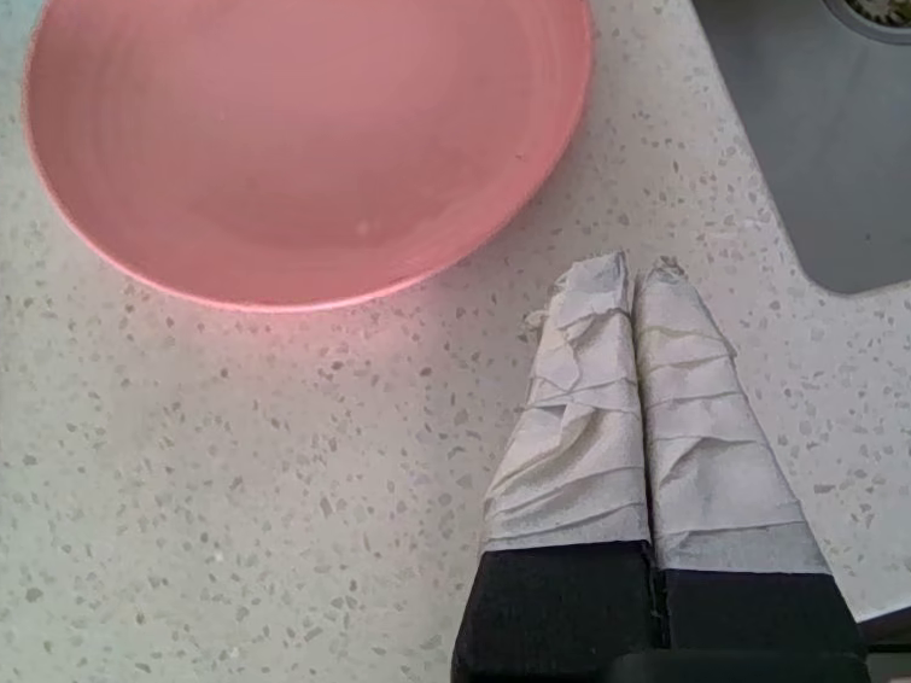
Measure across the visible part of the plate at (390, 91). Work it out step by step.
Physical span ≈ 18.9 cm
Opposite edges: (25, 91), (587, 91)
Span in the image = 587 − 25 = 562 px
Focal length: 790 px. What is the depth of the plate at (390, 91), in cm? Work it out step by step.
Distance = focal length × physical span ÷ span in the image = 790 × 18.9 ÷ 562 = 26.6 cm
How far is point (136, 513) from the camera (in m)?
0.24
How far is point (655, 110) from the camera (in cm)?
29.5
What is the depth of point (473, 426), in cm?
25.5
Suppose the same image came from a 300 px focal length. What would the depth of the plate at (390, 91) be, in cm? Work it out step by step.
Distance = focal length × physical span ÷ span in the image = 300 × 18.9 ÷ 562 = 10.1 cm
